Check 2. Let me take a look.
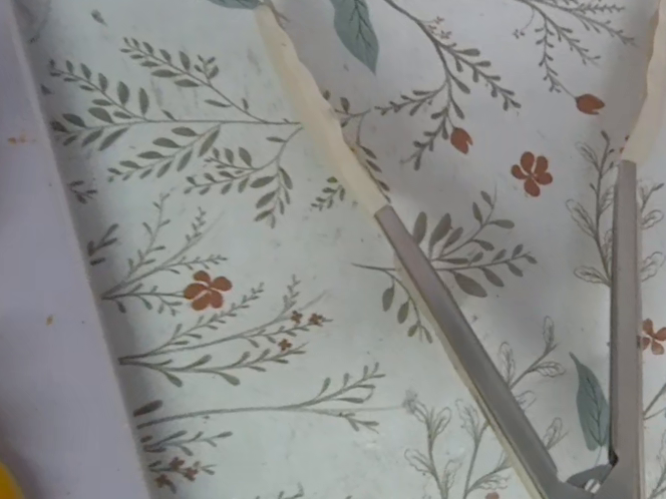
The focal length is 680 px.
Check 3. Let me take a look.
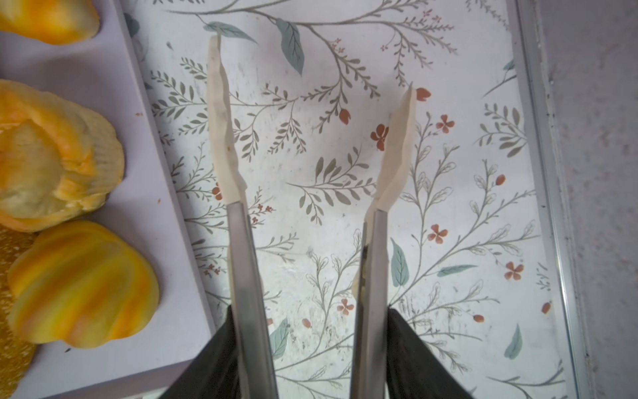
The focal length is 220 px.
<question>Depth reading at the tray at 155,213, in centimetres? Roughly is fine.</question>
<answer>around 17cm</answer>
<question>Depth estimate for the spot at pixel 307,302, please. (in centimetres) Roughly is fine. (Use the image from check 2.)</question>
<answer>around 27cm</answer>
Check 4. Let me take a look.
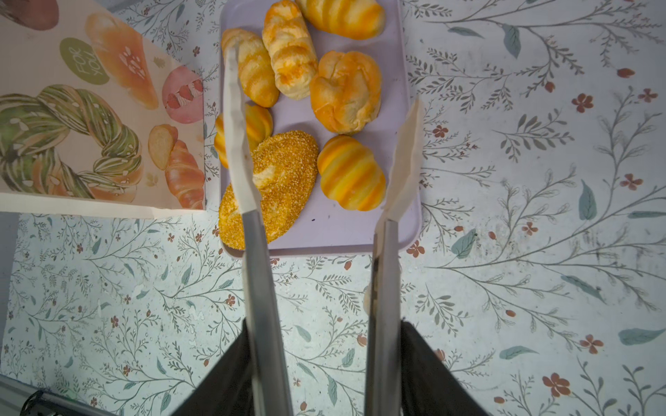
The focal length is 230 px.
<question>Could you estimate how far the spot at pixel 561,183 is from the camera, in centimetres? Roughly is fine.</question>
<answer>around 23cm</answer>
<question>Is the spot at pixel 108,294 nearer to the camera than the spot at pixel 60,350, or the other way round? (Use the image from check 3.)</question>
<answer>the spot at pixel 108,294</answer>
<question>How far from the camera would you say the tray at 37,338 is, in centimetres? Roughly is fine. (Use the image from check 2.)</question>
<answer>around 27cm</answer>
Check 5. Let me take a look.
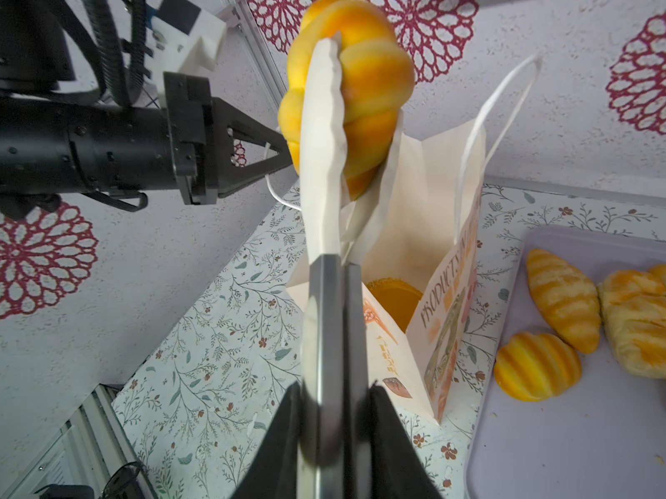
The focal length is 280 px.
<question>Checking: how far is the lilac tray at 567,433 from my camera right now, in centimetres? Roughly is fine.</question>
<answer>around 31cm</answer>
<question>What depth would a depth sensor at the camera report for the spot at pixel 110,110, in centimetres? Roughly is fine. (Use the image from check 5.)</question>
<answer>around 18cm</answer>
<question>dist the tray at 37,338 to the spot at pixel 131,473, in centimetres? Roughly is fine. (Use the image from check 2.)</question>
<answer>around 5cm</answer>
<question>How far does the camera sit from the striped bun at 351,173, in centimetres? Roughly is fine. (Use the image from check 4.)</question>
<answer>around 24cm</answer>
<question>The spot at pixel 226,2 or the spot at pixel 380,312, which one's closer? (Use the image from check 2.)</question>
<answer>the spot at pixel 380,312</answer>
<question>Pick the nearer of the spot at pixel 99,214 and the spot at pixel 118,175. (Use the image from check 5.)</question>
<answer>the spot at pixel 118,175</answer>
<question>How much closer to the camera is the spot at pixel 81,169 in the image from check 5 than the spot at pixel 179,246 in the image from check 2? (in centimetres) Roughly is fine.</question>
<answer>10cm</answer>
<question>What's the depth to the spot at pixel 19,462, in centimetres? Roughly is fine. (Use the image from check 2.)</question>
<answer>around 26cm</answer>
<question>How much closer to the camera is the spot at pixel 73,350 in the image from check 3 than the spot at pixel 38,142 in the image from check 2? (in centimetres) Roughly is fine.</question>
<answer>11cm</answer>
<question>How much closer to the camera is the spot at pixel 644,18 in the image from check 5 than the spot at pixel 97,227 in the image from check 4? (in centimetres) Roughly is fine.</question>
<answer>12cm</answer>
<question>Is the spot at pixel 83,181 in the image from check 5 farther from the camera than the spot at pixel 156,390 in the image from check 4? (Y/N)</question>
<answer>N</answer>
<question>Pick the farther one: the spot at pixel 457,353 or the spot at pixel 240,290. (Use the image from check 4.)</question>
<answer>the spot at pixel 240,290</answer>
